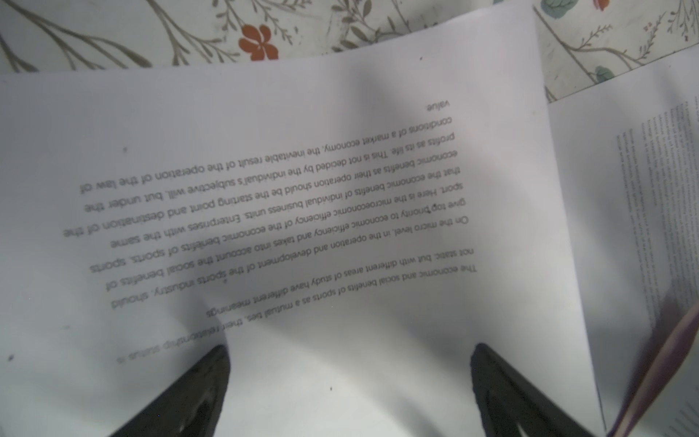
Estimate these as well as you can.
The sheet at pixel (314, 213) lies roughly 0.06 m from the fingertips.
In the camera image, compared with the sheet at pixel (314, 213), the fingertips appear lower.
